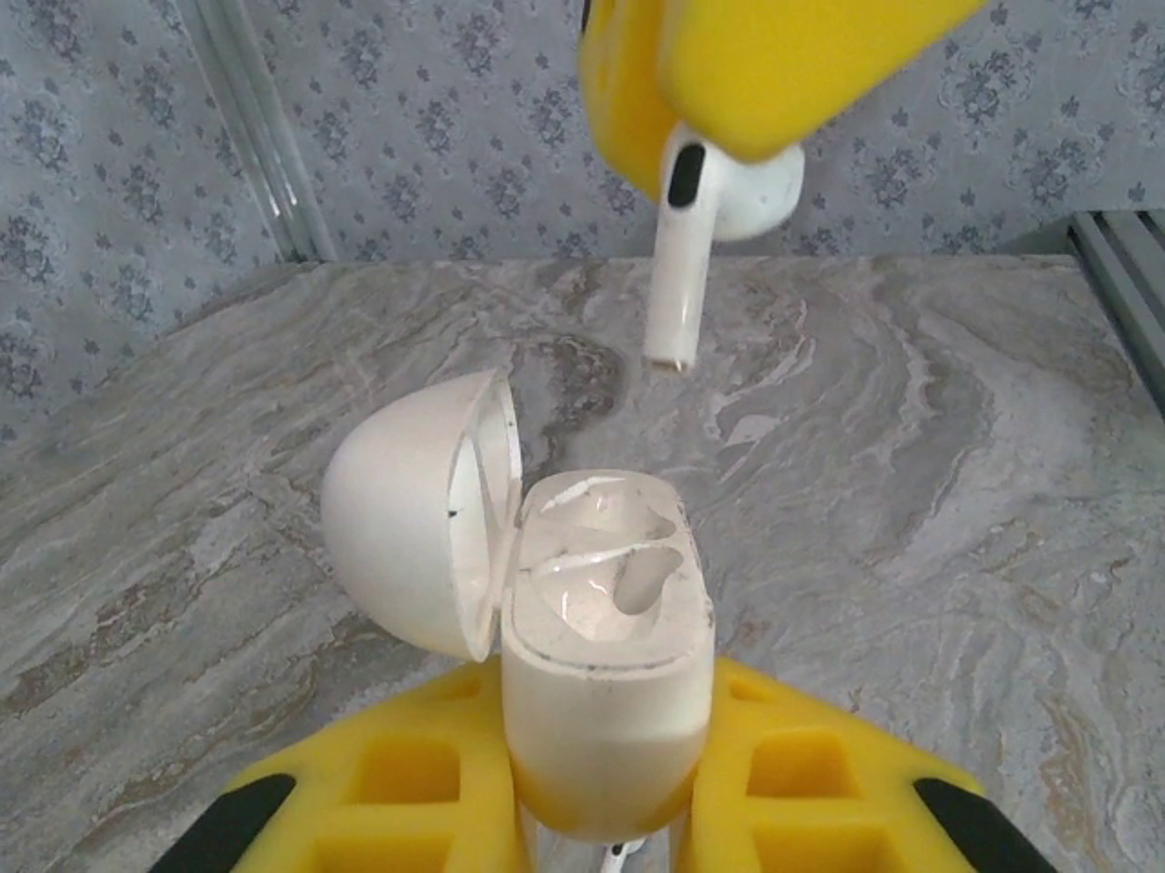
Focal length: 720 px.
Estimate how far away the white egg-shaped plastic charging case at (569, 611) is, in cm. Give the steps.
Actual span ≈ 4.8 cm
Edge pixels: (394, 402), (696, 762)
Apparent span = √((696 − 394)² + (762 − 402)²) = 470 px
Distance from the camera = focal length × actual span ÷ apparent span = 720 × 4.8 ÷ 470 = 7.4 cm
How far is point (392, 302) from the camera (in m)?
0.596
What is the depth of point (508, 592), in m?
0.069
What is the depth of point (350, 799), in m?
0.061
